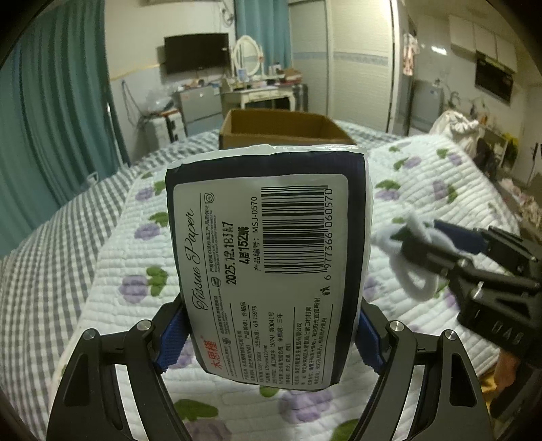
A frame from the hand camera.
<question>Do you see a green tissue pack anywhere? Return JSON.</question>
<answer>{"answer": false}</answer>
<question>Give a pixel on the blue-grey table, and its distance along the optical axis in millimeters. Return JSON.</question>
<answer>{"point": null, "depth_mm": null}</answer>
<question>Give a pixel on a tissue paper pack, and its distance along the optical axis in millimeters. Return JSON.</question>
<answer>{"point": [268, 258], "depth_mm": 71}</answer>
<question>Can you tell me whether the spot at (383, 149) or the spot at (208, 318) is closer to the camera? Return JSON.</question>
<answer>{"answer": "spot at (208, 318)"}</answer>
